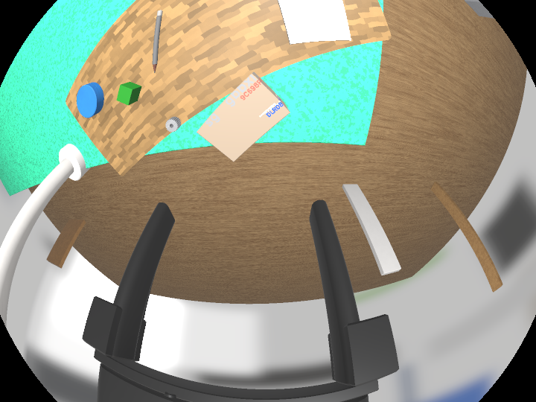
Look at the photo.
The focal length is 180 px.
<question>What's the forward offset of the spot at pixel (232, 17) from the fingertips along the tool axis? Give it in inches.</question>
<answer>6 inches.</answer>
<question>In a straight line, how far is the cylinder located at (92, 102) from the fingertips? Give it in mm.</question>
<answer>308 millimeters.</answer>
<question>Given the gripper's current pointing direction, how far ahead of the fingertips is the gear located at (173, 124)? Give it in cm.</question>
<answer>15 centimeters.</answer>
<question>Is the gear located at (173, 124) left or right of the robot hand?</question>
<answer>Left.</answer>
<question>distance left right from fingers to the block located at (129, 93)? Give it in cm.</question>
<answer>Left: 17 centimeters.</answer>
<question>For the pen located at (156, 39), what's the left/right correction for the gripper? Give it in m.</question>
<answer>Left: 0.12 meters.</answer>
